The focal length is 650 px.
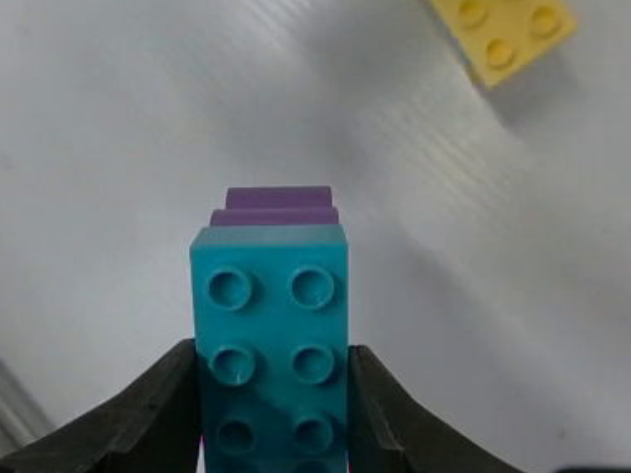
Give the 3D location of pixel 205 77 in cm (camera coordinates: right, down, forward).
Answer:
(-5.2, -7.5, 31.0)

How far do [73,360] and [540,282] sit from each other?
0.772 feet

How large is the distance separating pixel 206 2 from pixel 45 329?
0.187 metres

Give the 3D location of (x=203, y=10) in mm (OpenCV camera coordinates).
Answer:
(-53, -106, 309)

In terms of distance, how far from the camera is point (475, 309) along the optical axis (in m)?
0.279

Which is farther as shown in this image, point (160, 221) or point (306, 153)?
point (160, 221)

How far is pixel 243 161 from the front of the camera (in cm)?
30.6

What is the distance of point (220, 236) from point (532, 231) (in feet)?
0.550

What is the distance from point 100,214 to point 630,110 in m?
0.246

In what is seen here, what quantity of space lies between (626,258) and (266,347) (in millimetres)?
181

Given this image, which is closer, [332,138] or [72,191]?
[332,138]

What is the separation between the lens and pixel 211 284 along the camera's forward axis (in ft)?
0.456

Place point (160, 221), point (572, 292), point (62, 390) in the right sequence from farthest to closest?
1. point (62, 390)
2. point (160, 221)
3. point (572, 292)

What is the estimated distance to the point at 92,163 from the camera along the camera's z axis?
329 millimetres

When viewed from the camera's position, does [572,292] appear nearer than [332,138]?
Yes

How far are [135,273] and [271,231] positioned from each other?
19.4 cm

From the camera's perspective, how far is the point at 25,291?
13.56 inches

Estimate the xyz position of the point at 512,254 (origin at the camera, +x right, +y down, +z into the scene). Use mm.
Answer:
(82, 8, 274)

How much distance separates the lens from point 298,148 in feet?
0.980

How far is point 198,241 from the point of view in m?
0.141

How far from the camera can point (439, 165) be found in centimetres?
28.1

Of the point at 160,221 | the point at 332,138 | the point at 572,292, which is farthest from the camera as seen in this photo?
the point at 160,221

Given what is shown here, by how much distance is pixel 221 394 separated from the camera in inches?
5.60
